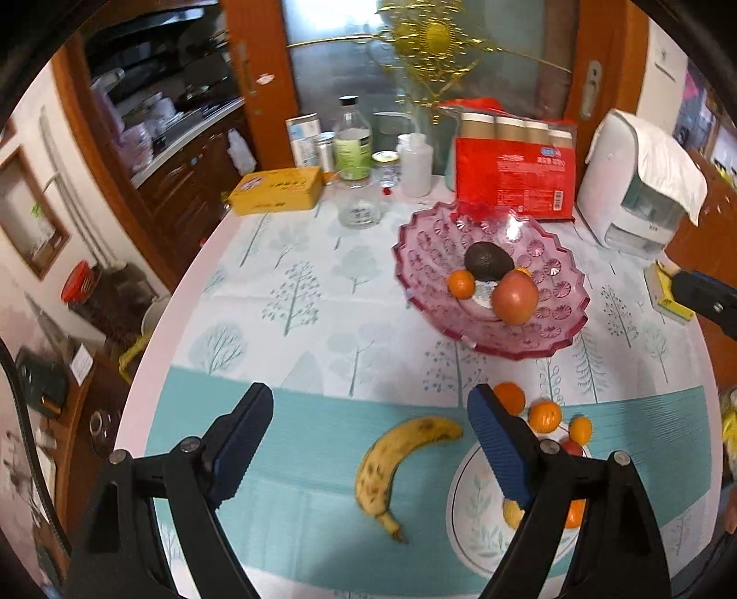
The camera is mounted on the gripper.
Input: Is the point at (347, 84) more in the foreground than the white flowered plate at (474, 507)? Reply YES or NO.
Output: NO.
Input: Depth reading at the spotted banana at (392, 463) (inches)? Number only.
Output: 9.8
Input: Need the closer of the point at (390, 478) and the point at (470, 321) to the camera.
Output: point at (390, 478)
Input: From where the camera sits, does the point at (555, 202) lie nearer than the point at (575, 320)? Reply YES or NO.
Output: NO.
Input: Can you tell how far the point at (349, 330) is from the camera (inches)? Number only.
Output: 14.4
Input: From the point at (470, 321), how far is the point at (575, 320) (inches)? Number only.
Output: 5.6
Input: Give me the depth of the point at (441, 490). (in inches) Number only.
Output: 9.8
